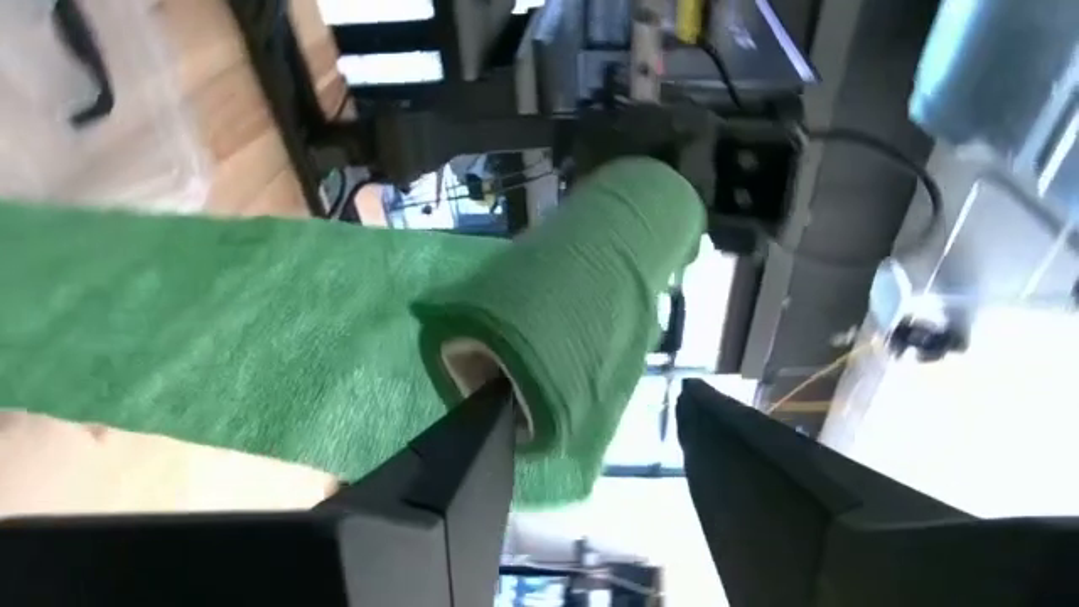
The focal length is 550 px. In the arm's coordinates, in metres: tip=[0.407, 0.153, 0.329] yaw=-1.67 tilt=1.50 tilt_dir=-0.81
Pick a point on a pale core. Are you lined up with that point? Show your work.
Pale core: pixel (477, 358)
Spot straight below the gripper: (573, 400)
Error right in the picture: about -0.003 m
Error up in the picture: about 0.009 m
Picture right, in the arm's axes = (cos(yaw), sin(yaw)) = (cos(-1.67), sin(-1.67)) = (-0.099, -0.995)
Picture up, in the arm's axes = (-sin(yaw), cos(yaw)) = (0.995, -0.099)
Move = error right * picture right + error up * picture up = -0.003 * (-0.099, -0.995) + 0.009 * (0.995, -0.099) = (0.009, 0.002) m
New position = tip + move = (0.407, 0.153) + (0.009, 0.002) = (0.416, 0.155) m
Length of the move = sqrt(0.009^2 + 0.002^2) = 0.009 m
Lined up (within 0.02 m)? 0.009 < 0.02, so yes
